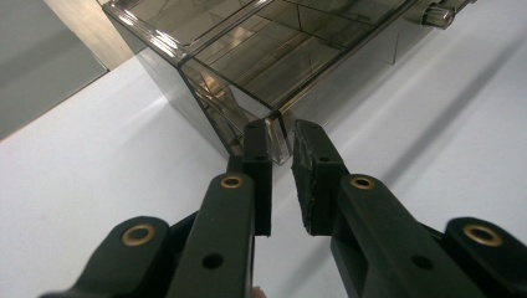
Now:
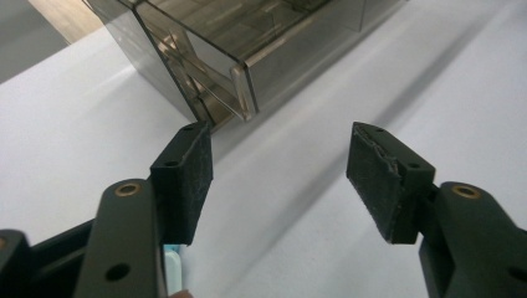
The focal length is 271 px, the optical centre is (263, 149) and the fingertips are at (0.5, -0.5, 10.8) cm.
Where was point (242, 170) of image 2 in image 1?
[280, 213]
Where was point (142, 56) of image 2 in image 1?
[172, 88]
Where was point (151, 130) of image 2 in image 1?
[185, 166]
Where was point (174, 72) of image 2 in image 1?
[213, 118]
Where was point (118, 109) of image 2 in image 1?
[153, 142]
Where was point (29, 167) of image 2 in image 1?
[70, 201]
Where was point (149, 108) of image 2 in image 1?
[182, 142]
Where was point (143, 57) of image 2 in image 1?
[174, 89]
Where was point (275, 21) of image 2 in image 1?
[312, 60]
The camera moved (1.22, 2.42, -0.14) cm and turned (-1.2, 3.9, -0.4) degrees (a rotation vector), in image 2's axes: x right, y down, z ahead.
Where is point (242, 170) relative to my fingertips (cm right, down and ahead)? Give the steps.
In image 1: (280, 213)
Lens distortion: small
Corrected for the turn = (280, 213) rotated by (1.2, -3.9, 0.4) degrees = (261, 207)
Shift in y = 207 - 170 = 37 px
Pixels from centre = 207 - 149 = 58 px
Depth = (focal length * move down - pixels from centre * move ahead) / shift = (271 * 2.42 - 58 * (-0.14)) / 37 = (655.82 - (-8.12)) / 37 = 663.94 / 37 = 17.9 cm
Right of the camera = (x - centre x) * depth / focal length = (242 - 263) * 17.9 / 271 = -1.4 cm
Down from the camera = (y - centre y) * depth / focal length = (170 - 149) * 17.9 / 271 = 1.4 cm
From the fingertips = (right, down, depth) - fingertips = (-1.4, 1.4, 17.9) - (0.5, -0.5, 10.8) = (-1.9, 1.9, 7.1) cm
Between the fingers? no
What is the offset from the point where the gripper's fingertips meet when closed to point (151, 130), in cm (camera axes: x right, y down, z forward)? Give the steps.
In image 1: (185, 166)
Lens distortion: small
Corrected for the turn = (185, 166) rotated by (1.2, -3.9, 0.4) degrees = (165, 160)
Shift in y = 160 - 130 = 30 px
Pixels from centre = 160 - 149 = 11 px
Depth = (focal length * move down - pixels from centre * move ahead) / shift = (271 * 2.42 - 11 * (-0.14)) / 30 = (655.82 - (-1.54)) / 30 = 657.36 / 30 = 21.9 cm
Right of the camera = (x - centre x) * depth / focal length = (151 - 263) * 21.9 / 271 = -9.1 cm
Down from the camera = (y - centre y) * depth / focal length = (130 - 149) * 21.9 / 271 = -1.5 cm
From the fingertips = (right, down, depth) - fingertips = (-9.1, -1.5, 21.9) - (0.5, -0.5, 10.8) = (-9.6, -1.0, 11.1) cm
Between the fingers? no
